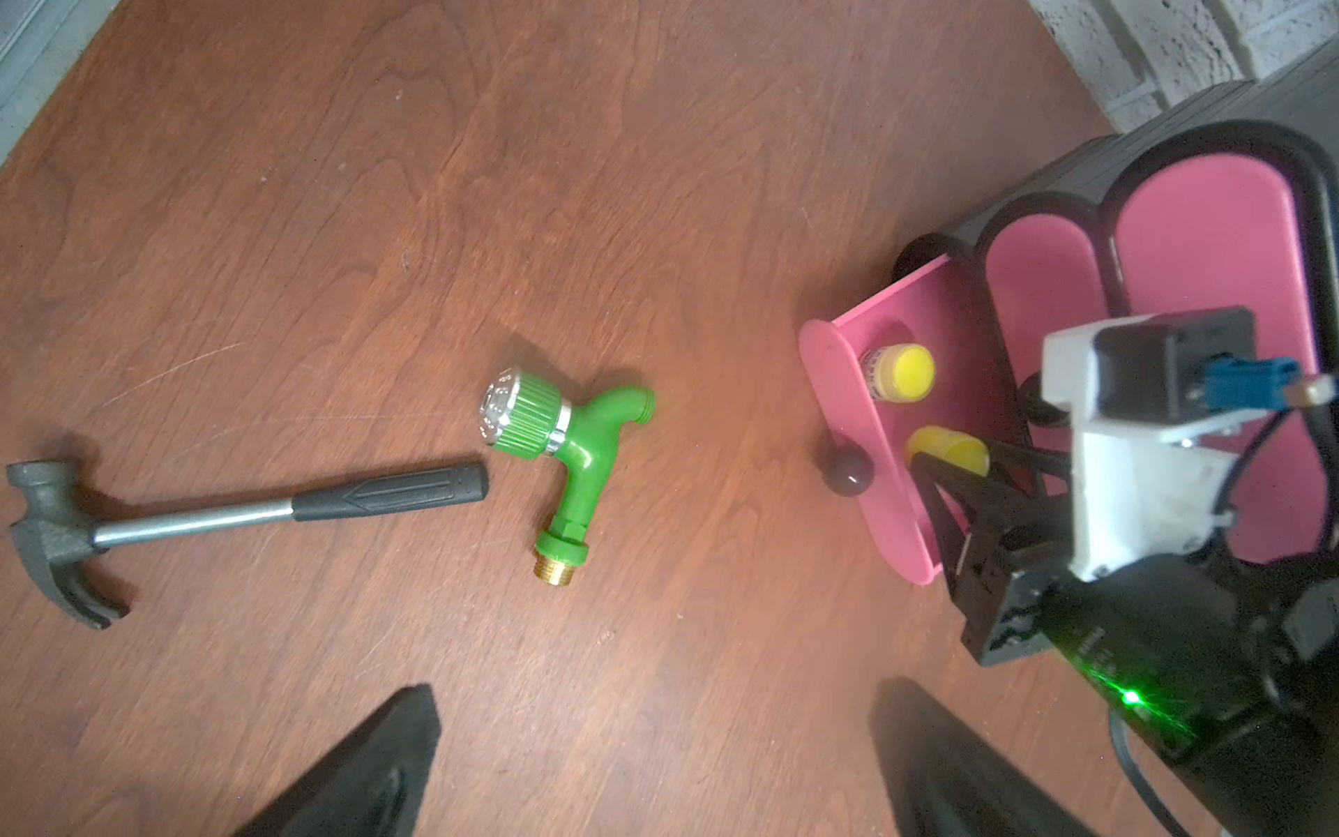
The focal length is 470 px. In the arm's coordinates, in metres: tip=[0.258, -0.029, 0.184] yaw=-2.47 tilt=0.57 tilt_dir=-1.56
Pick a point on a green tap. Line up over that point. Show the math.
Green tap: at (532, 423)
Going straight down, the gripper lands at: (550, 523)
Gap right in the image ≈ -0.011 m
Gap up in the image ≈ 0.049 m
Image right, in the arm's axes = (cos(yaw), sin(yaw)) = (cos(-2.47), sin(-2.47)) = (-0.783, -0.622)
Image up, in the arm's axes = (-sin(yaw), cos(yaw)) = (0.622, -0.783)
Move = gap right × image right + gap up × image up = -0.011 × (-0.783, -0.622) + 0.049 × (0.622, -0.783) = (0.039, -0.032) m
Target = tip + move = (0.258, -0.029) + (0.039, -0.032) = (0.297, -0.061) m
Distance to move = √(0.039² + (-0.032)²) = 0.050 m
Already lined up (within 0.02 m)? 0.050 ≥ 0.02, so no
